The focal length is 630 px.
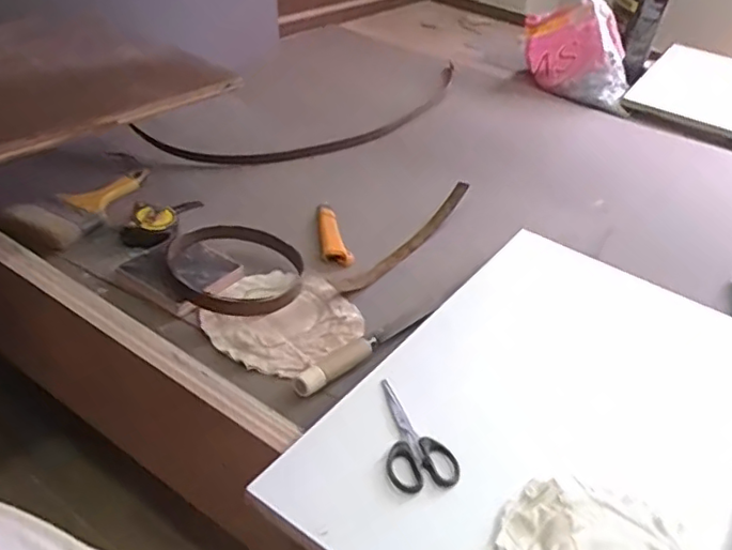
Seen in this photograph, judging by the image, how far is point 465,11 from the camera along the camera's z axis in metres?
2.257

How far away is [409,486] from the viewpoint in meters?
0.550

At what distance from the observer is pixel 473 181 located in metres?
1.062

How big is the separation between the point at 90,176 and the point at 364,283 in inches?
20.94

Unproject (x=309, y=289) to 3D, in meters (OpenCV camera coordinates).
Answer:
(-0.073, 0.019, 0.824)

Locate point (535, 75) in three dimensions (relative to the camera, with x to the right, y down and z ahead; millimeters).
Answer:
(444, -521, 1657)

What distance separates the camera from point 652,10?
168.8 cm

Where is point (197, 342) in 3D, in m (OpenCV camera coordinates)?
(-0.196, 0.079, 0.739)

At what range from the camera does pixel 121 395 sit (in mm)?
869

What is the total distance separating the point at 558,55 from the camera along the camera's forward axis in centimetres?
157.8

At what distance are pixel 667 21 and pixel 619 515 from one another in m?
2.192

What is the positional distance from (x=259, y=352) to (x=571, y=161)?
0.711 m

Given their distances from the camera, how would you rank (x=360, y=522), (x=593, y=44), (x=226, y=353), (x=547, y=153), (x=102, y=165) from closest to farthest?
1. (x=360, y=522)
2. (x=226, y=353)
3. (x=102, y=165)
4. (x=547, y=153)
5. (x=593, y=44)

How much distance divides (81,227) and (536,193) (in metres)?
0.699

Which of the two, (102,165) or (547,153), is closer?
(102,165)

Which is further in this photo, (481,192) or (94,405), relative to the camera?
(481,192)

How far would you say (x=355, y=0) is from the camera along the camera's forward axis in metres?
2.084

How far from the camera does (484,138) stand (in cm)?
113.0

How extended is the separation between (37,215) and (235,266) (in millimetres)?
279

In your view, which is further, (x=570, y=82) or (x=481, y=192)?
(x=570, y=82)

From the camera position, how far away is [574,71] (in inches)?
62.90

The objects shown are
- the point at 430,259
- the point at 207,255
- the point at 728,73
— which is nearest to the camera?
the point at 207,255

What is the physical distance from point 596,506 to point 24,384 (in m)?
0.725
